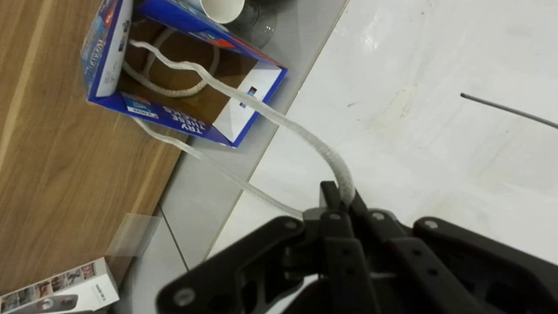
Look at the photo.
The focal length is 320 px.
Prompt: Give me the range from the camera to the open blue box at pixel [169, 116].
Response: The distance between the lens and the open blue box at pixel [169, 116] is 0.503 m.

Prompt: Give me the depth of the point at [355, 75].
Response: In camera coordinates, the point at [355, 75] has a depth of 0.487 m.

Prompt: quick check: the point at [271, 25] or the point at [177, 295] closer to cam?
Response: When the point at [271, 25] and the point at [177, 295] are compared by distance to the camera, the closer is the point at [177, 295].

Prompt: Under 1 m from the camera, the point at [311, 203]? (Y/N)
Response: Y

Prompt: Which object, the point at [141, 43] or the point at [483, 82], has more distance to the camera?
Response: Given the point at [141, 43] and the point at [483, 82], the farther one from the lens is the point at [141, 43].

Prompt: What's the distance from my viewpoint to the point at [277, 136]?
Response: The camera sees the point at [277, 136] at a depth of 0.587 m.

